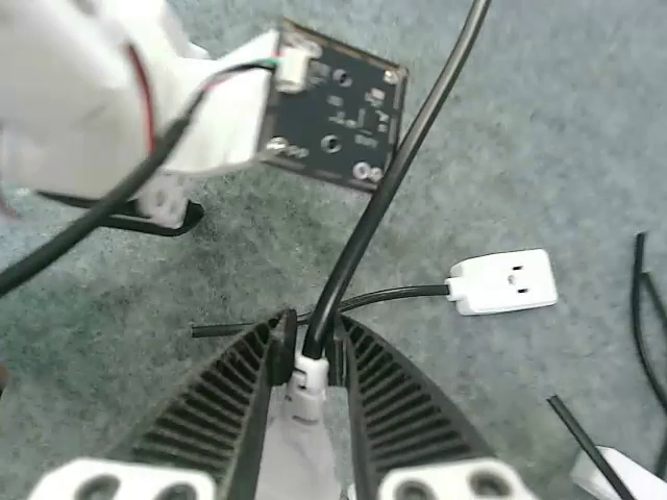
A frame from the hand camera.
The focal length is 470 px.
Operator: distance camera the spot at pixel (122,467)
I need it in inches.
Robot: 2.9 in
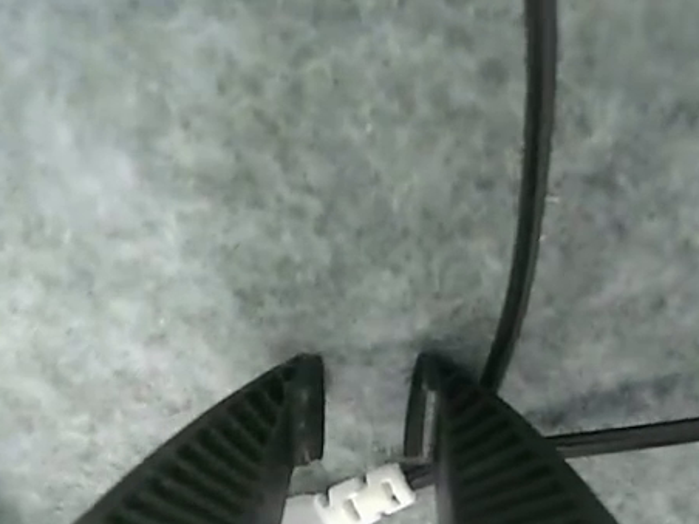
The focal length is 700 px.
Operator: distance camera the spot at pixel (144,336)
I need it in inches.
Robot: 4.7 in
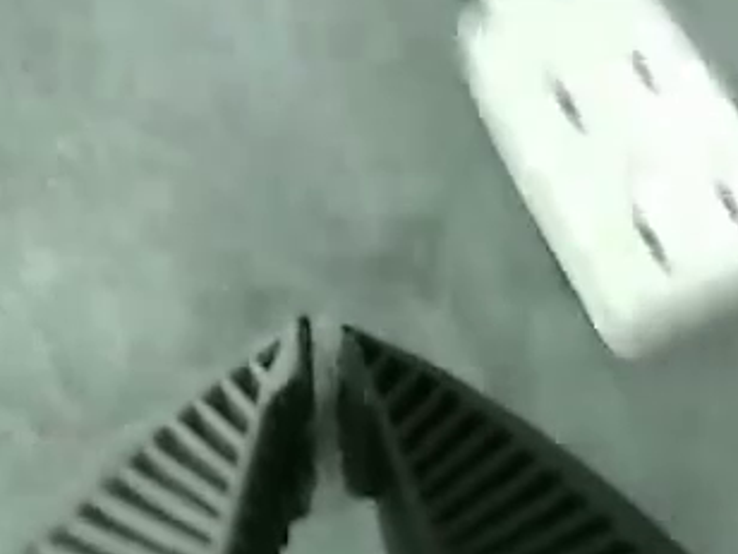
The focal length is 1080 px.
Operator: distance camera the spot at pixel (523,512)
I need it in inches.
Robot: 3.9 in
